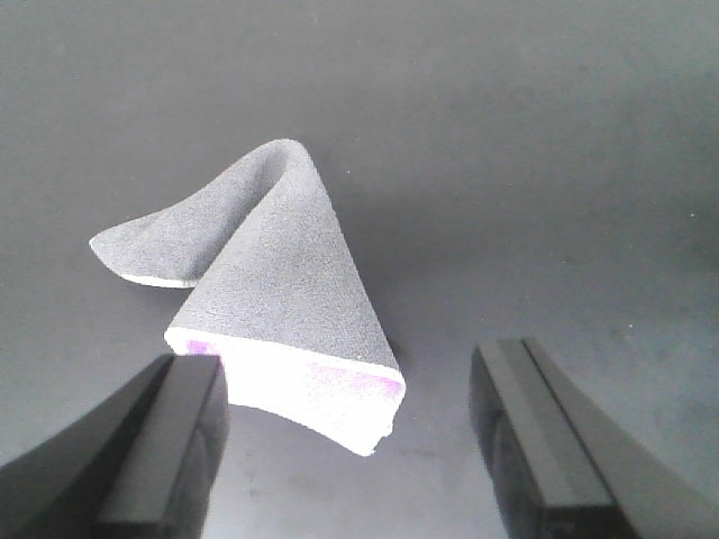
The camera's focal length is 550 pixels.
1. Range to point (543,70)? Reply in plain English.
389mm.
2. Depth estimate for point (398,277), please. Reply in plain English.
About 344mm.
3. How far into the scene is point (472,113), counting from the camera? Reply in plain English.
It's 376mm away.
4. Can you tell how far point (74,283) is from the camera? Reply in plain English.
About 332mm from the camera.
